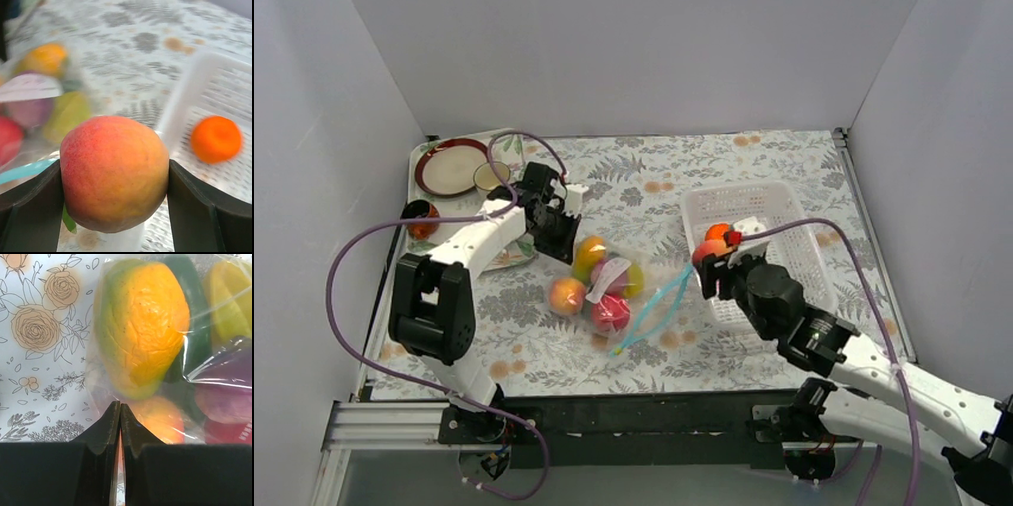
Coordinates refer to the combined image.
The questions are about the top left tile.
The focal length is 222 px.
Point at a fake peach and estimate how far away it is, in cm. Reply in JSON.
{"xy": [113, 171], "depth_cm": 10.7}
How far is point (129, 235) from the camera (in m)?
0.309
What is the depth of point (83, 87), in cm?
40.7
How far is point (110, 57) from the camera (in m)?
0.441
